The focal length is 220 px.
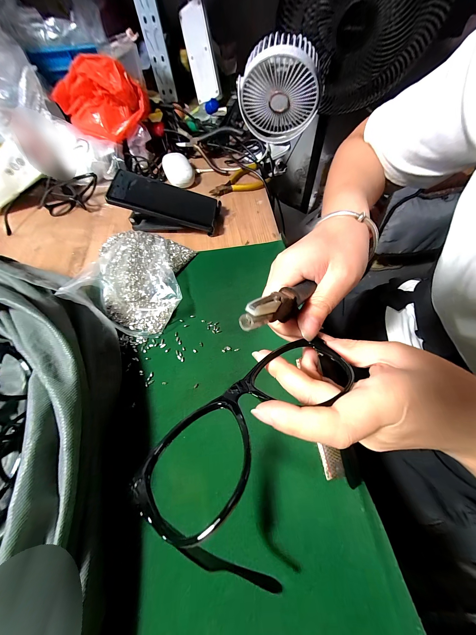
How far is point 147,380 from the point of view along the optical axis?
26.5 centimetres

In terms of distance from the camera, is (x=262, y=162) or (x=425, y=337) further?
(x=262, y=162)

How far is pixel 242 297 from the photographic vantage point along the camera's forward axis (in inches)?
12.26

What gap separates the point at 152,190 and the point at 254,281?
0.228 m

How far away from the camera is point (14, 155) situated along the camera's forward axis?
0.370 metres

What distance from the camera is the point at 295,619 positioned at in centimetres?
16.7

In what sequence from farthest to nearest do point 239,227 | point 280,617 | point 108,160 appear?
1. point 108,160
2. point 239,227
3. point 280,617

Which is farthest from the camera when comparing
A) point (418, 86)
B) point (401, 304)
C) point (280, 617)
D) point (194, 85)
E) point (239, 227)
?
point (194, 85)

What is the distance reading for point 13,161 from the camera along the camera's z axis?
37.6 cm

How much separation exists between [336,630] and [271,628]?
0.048 meters

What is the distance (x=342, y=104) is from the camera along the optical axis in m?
0.715

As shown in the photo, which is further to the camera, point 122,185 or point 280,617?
point 122,185

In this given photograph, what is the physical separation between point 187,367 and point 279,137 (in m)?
0.545

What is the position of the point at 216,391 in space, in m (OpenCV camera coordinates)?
(-0.025, 0.085, 0.252)

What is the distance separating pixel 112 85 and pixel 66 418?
569 mm

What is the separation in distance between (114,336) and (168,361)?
7.7 centimetres

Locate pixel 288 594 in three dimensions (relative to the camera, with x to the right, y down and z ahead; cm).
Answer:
(4.0, 21.9, 17.4)

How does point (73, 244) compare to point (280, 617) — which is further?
point (73, 244)

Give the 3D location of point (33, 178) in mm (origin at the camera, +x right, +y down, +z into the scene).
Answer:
(-371, -254, 399)

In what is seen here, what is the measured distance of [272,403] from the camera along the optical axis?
0.370 ft

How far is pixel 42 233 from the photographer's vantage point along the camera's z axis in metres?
0.416

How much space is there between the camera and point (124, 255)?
12.76 inches

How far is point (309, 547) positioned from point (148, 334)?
0.895 feet
